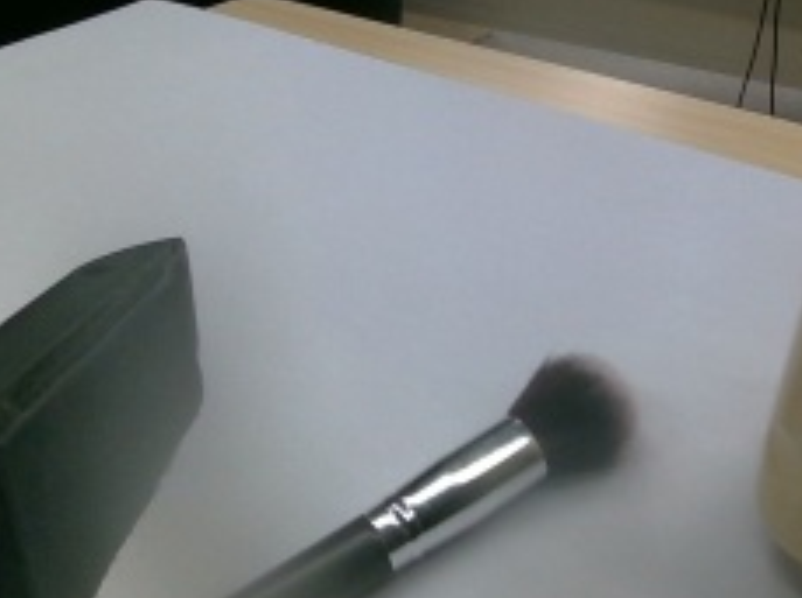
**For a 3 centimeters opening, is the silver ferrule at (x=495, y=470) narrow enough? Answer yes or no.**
yes

